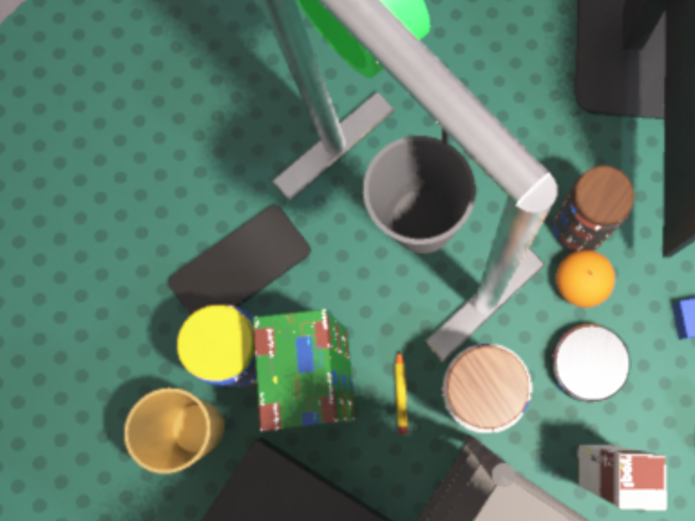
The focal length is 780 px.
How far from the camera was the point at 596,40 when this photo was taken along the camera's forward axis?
2.942 ft

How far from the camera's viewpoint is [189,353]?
2.510 feet

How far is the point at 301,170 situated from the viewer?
90.4 centimetres

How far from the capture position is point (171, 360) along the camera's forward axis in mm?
892

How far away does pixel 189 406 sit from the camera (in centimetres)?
87.4

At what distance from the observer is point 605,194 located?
2.377 ft

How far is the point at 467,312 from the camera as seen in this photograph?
0.85 m

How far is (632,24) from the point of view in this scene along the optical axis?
2.766 ft

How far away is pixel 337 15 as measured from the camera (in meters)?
0.44
